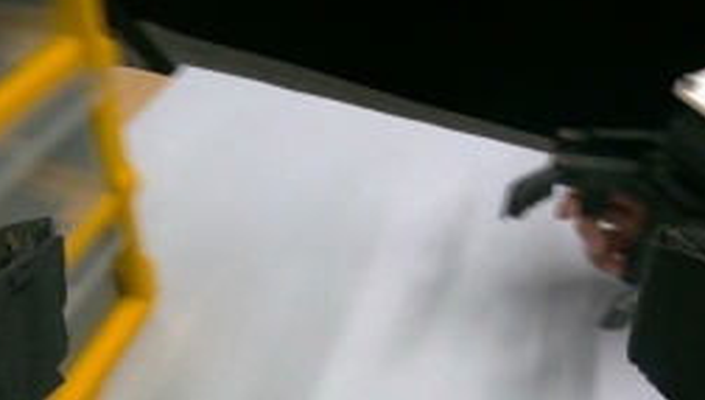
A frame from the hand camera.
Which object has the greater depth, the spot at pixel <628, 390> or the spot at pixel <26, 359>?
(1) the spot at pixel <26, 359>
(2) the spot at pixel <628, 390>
2
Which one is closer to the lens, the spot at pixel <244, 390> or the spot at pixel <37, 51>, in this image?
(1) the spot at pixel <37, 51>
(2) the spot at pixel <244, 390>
1
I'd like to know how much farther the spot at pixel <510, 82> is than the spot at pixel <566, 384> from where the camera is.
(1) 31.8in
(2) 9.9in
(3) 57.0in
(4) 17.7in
1
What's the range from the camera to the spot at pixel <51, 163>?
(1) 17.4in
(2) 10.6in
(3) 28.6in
2
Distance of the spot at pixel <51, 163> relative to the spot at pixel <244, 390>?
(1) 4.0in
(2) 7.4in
2
